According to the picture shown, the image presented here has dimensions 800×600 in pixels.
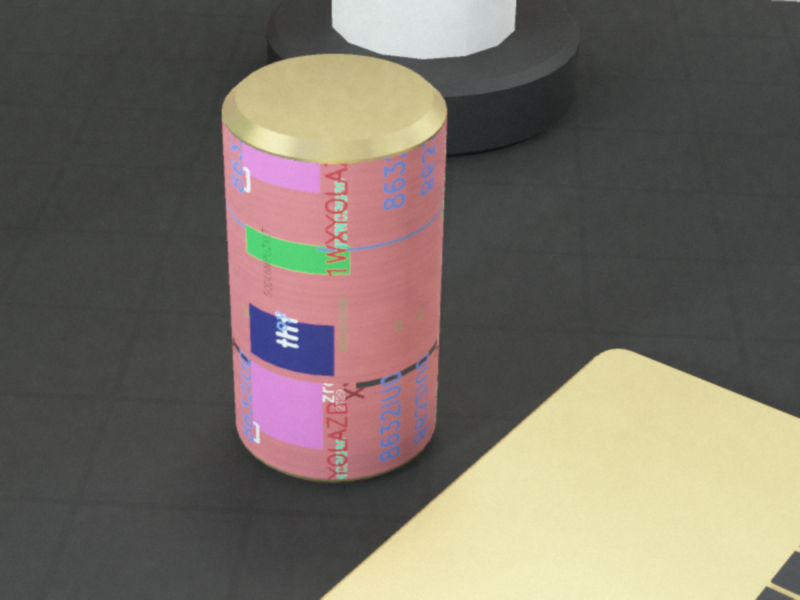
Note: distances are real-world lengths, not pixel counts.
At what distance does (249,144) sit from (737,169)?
30.5 cm

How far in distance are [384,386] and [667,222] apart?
0.679 ft

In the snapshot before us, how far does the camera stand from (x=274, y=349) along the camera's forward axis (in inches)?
19.56

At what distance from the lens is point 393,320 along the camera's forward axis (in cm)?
49.2

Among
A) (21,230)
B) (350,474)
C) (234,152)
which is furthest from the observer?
(21,230)

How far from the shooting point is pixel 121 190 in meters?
0.681

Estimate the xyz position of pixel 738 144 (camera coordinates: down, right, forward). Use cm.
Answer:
(-6.8, 14.9, 72.5)

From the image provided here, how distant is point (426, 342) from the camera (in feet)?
1.671

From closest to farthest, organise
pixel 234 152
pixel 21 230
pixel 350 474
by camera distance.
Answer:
pixel 234 152 < pixel 350 474 < pixel 21 230

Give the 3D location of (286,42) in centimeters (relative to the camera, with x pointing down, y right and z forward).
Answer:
(-11.3, -5.0, 72.3)

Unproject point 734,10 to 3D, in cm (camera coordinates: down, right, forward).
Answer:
(-15.0, 17.3, 85.1)

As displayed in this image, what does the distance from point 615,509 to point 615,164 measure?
0.802 feet

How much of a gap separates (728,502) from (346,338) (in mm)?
127

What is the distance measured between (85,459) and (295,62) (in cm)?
14.5

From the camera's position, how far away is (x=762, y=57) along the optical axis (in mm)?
803

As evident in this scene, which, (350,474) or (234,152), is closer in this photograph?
(234,152)

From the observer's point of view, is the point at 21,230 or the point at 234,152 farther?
the point at 21,230

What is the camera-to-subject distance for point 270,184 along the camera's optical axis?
1.528ft

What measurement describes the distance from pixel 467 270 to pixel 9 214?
0.187m

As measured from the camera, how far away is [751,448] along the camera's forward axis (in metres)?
0.523

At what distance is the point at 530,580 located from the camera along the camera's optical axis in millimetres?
470

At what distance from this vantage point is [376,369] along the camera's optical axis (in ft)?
1.635
